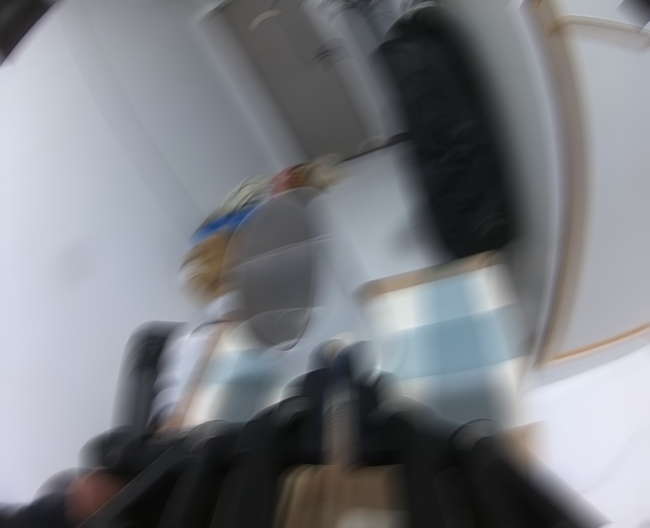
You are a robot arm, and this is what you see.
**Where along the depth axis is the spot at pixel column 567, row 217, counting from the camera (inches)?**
Roughly 8.6 in.

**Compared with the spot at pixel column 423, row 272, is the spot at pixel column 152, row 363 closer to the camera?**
Yes.

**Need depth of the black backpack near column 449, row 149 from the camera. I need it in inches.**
Roughly 13.0 in.

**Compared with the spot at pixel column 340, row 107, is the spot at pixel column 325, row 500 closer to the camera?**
Yes.

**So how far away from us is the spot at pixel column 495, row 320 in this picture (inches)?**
Roughly 9.2 in.

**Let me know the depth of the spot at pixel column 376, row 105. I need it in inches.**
Roughly 82.1 in.

